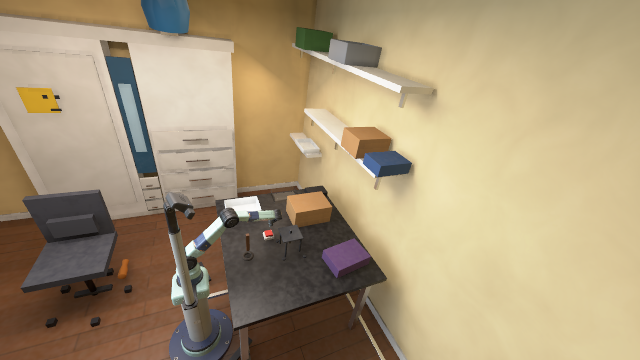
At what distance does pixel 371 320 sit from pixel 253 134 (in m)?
2.66

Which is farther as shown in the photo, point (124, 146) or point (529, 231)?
point (124, 146)

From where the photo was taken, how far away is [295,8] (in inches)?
113.53

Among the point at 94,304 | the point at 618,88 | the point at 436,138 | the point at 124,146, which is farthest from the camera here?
the point at 124,146

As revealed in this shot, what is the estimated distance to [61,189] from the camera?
2674 millimetres

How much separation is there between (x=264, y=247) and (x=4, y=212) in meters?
3.17

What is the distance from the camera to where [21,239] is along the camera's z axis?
2680mm

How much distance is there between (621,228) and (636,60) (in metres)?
0.59

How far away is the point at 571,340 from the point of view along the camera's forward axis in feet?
3.62

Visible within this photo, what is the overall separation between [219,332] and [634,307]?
2.43 m

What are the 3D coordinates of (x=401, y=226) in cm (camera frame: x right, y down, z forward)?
(65.3, 37.3, 202.2)

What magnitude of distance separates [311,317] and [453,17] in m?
2.58

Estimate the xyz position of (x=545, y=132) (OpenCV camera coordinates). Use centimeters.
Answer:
(99.2, -20.9, 111.0)

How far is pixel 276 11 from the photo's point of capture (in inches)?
111.26

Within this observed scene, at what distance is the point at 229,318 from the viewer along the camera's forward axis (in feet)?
7.51

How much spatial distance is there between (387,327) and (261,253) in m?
1.38

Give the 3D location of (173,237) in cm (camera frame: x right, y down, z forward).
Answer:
(-72.3, 28.4, 124.5)

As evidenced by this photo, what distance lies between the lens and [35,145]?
7.849ft

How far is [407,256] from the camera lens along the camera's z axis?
2.00m

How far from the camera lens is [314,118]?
2661mm

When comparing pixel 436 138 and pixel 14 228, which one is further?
pixel 14 228

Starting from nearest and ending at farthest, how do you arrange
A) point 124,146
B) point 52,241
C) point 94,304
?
point 52,241, point 94,304, point 124,146

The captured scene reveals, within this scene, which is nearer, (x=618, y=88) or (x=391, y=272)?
(x=618, y=88)
